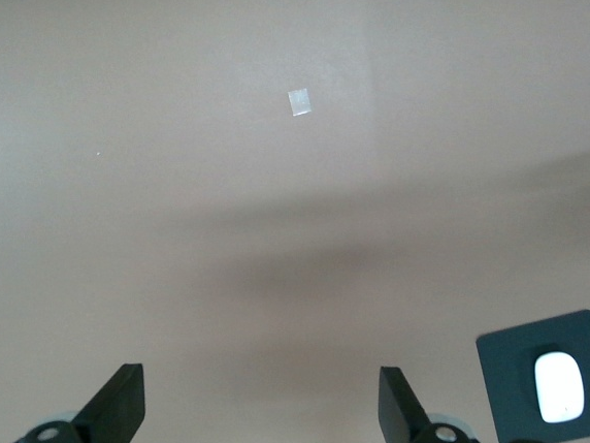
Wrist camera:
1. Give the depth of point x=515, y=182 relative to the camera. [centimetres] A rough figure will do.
Looking through the camera, point x=515, y=182 is about 52 cm away.
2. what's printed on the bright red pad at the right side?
the pad is dark, not red, and no print is visible
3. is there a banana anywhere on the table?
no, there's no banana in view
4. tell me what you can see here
it's a mostly bare, pale beige surface with soft shadows across it. a computer mouse rests on a dark pad at the lower right, and a small pale, shiny square lies near the top middle. two black gripper fingers poke in from the bottom edge.
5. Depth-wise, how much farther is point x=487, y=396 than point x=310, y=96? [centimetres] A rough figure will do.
Depth-wise, point x=487, y=396 exceeds point x=310, y=96 by 8 cm.
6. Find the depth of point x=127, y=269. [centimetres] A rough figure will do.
Point x=127, y=269 sits 57 cm from the camera.
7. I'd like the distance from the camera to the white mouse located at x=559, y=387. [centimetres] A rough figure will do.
In camera coordinates, the white mouse located at x=559, y=387 has a depth of 56 cm.
